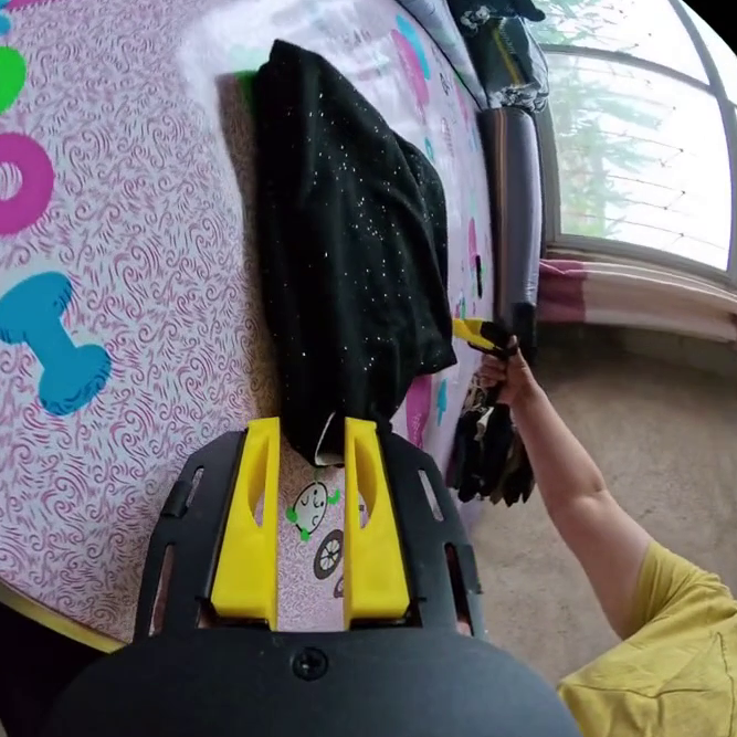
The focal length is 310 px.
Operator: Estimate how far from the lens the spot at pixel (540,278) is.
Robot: 148.5 centimeters
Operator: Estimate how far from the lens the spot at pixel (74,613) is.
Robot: 5.9 centimeters
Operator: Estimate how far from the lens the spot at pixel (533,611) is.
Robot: 72.5 centimeters
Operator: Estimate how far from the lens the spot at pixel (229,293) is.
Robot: 13.5 centimeters
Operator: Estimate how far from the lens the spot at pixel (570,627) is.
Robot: 64.7 centimeters
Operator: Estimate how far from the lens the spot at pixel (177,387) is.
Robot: 11.3 centimeters
